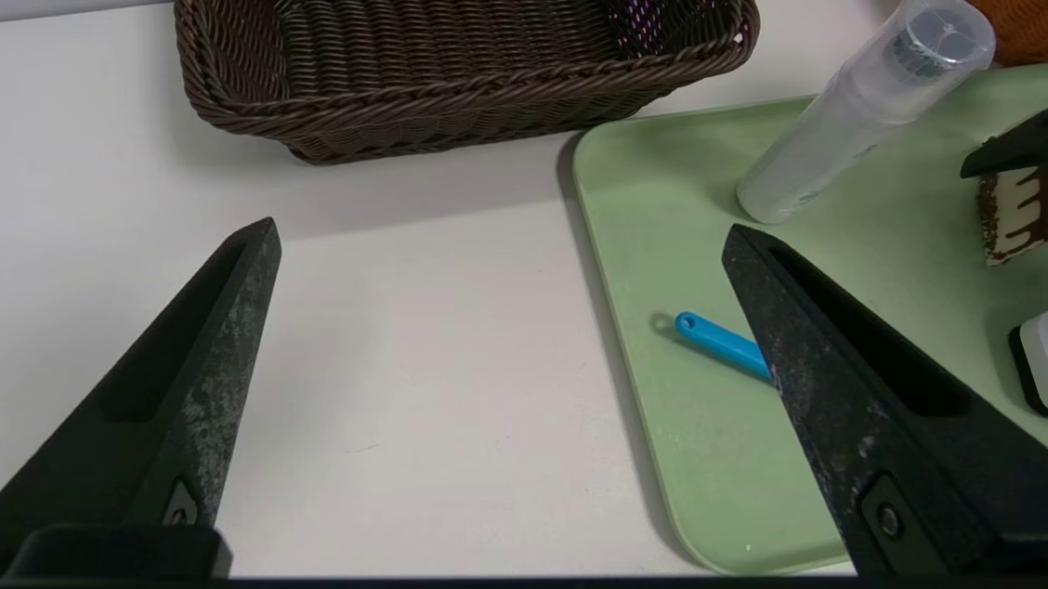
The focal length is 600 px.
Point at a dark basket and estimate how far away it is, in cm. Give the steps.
Pixel: (455, 96)
Opposite edges: (177, 42), (755, 42)
Span in pixels = 755 - 177 = 578 px
True span ~ 29.6 cm
Distance from the camera = focal length * true span / span in pixels = 600 * 29.6 / 578 = 30.7 cm
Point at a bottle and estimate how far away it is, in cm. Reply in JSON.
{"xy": [862, 106], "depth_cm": 26.8}
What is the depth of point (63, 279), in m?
0.358
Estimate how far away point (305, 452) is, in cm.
31.9
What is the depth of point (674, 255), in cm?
36.5
